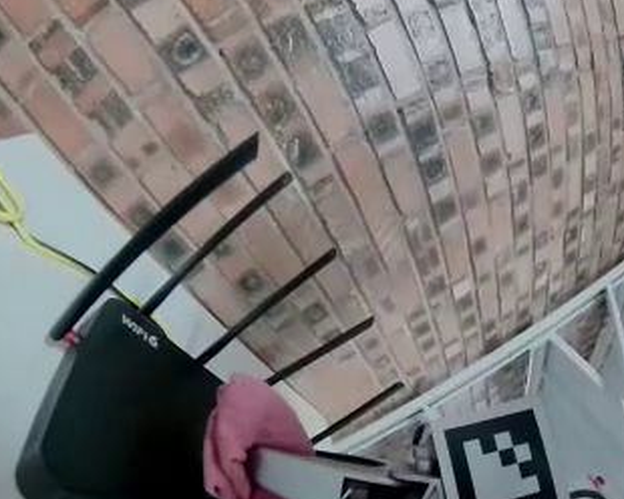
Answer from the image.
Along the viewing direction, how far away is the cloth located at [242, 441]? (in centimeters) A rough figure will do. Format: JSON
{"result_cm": 17}
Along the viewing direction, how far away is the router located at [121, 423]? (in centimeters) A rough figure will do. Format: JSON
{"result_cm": 16}
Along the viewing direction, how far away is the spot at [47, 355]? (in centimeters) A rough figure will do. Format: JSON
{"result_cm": 19}
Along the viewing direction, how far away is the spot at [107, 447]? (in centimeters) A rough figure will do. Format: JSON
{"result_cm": 14}
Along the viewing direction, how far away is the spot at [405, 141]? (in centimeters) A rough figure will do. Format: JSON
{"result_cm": 50}
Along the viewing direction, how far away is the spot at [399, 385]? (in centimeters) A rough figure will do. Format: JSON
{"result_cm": 34}
